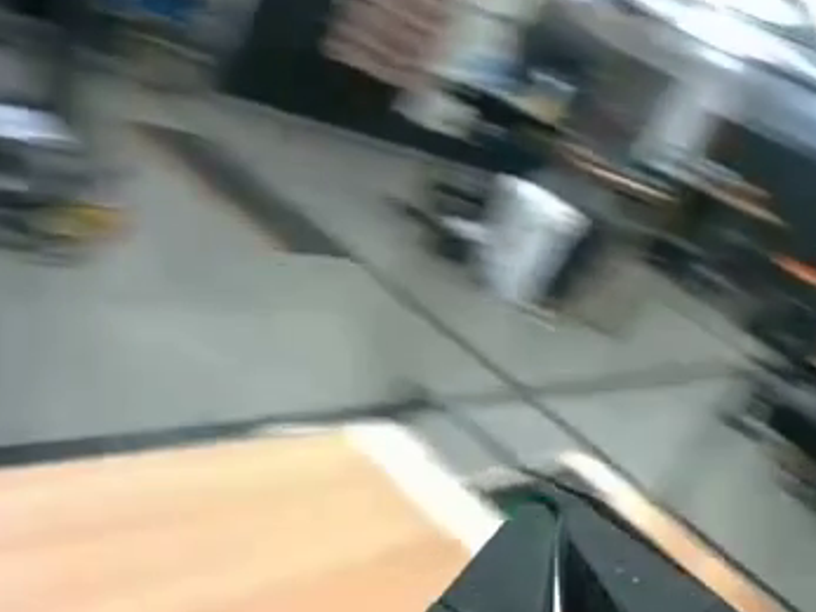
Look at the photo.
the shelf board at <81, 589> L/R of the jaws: left
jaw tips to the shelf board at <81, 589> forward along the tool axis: 5.2 in
